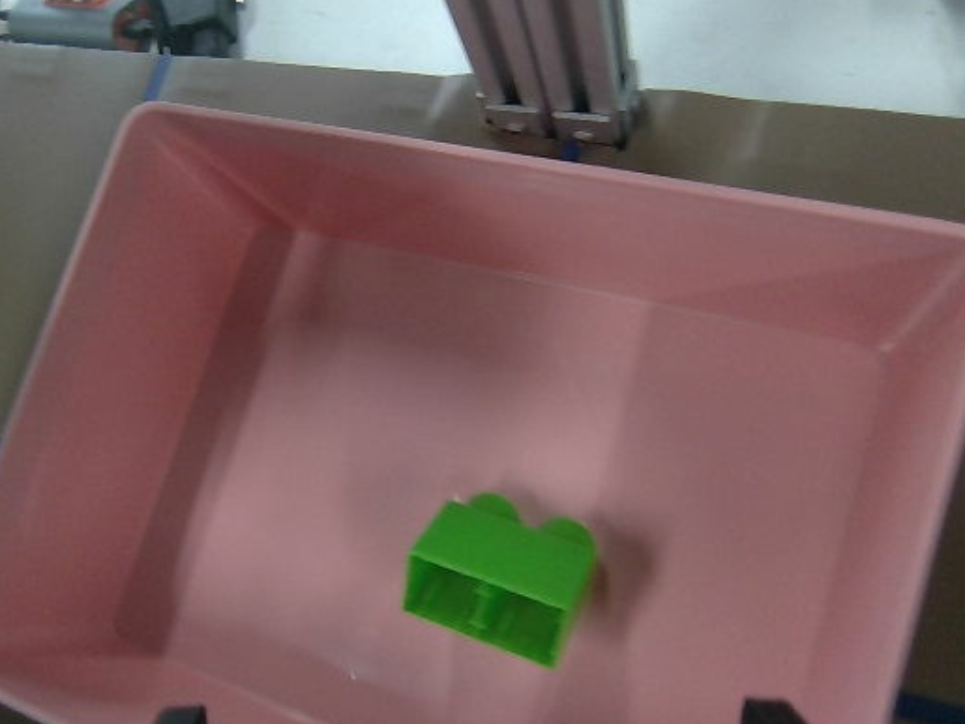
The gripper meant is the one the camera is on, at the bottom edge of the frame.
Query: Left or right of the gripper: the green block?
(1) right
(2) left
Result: 1
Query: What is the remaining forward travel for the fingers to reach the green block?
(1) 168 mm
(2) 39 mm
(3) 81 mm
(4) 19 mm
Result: 1
